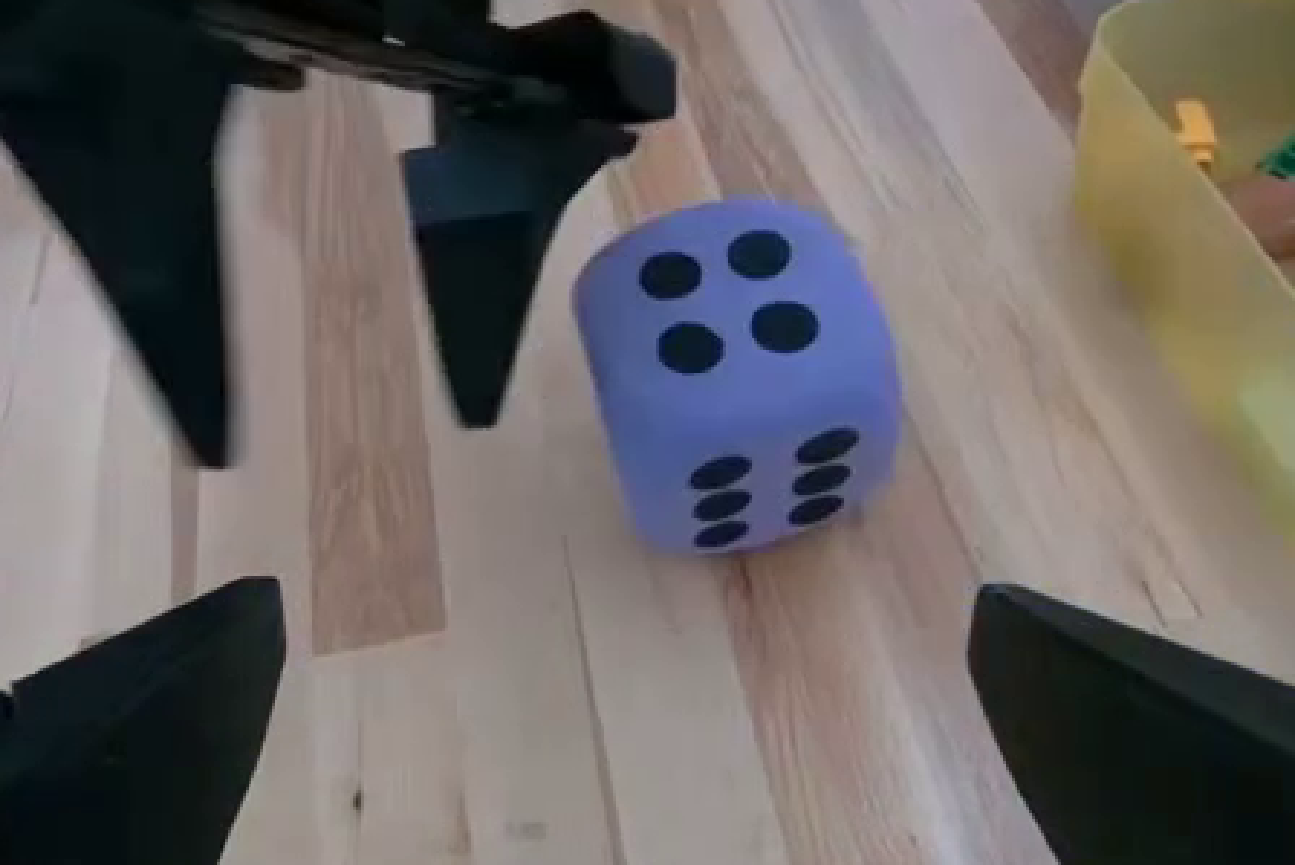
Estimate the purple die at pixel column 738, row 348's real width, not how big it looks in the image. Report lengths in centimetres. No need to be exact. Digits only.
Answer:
8
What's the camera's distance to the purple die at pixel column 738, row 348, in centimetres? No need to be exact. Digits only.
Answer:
24
